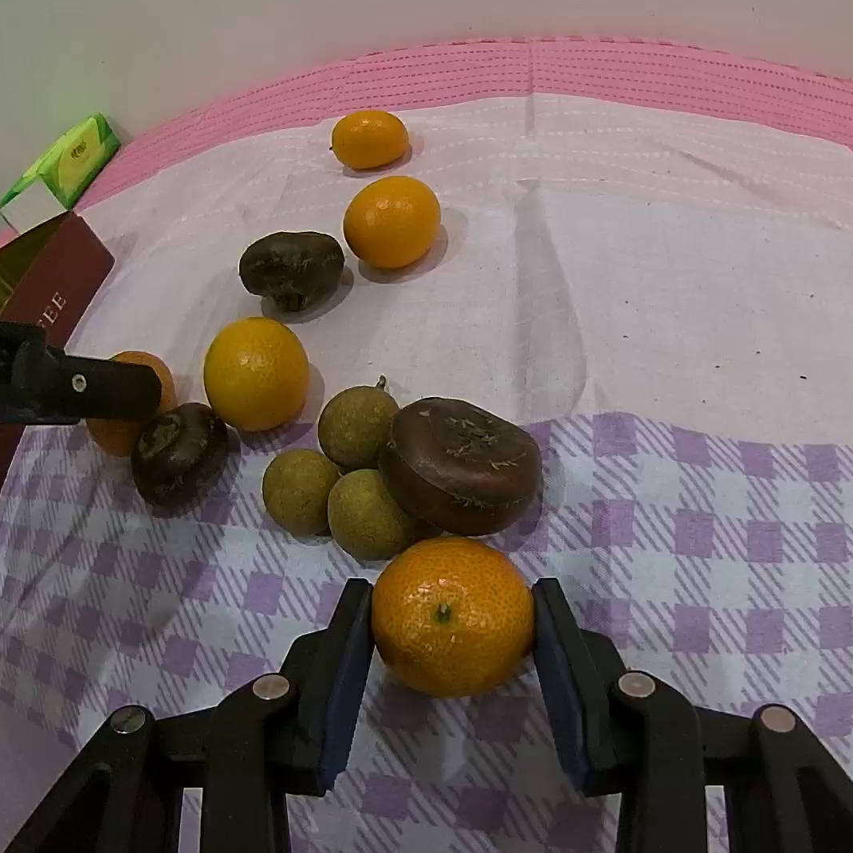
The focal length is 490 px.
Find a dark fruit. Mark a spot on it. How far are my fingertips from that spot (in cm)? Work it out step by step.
Where the fingertips would meet: pixel (453, 604), depth ≈ 12.9 cm
Dark fruit: pixel (464, 471), depth ≈ 11.4 cm
Ahead = object depth - fingertip depth = 11.4 - 12.9 = -1.5 cm
Right of the fingertips ≈ 0.2 cm
Down from the fingertips ≈ -3.6 cm
Straight-line distance = √(ahead² + right² + down²) = √((-1.5)² + 0.2² + (-3.6)²) = 3.9 cm
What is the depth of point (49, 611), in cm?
14.9
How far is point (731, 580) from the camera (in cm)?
11.9
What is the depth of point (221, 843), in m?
0.043
